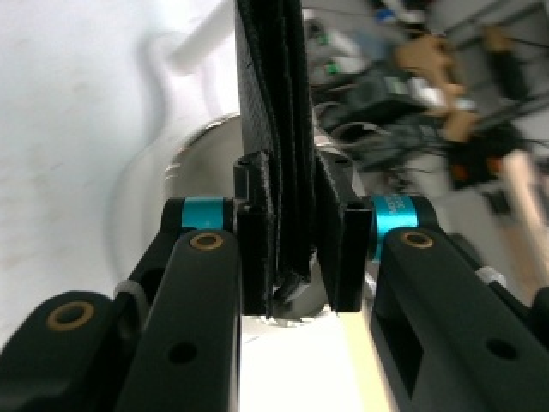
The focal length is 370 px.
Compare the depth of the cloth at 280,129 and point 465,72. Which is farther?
point 465,72
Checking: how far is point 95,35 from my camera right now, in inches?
10.7
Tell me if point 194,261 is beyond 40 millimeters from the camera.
yes
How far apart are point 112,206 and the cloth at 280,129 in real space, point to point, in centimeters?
19.0
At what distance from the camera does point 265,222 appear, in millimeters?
85
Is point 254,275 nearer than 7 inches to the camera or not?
yes
